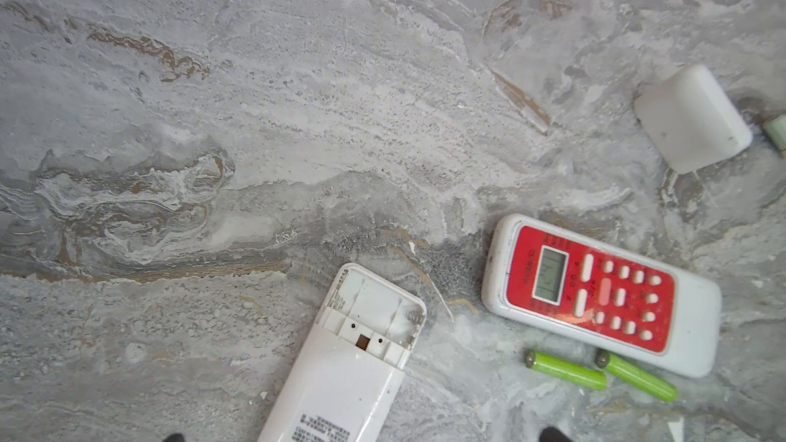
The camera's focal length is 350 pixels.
**Determine the length of the white casing seen at (690, 354). Use inches. Roughly is fine.**
5

**Report the longest visible dimension of the red-faced white remote control seen at (561, 283). Use inches. Roughly is fine.**
5

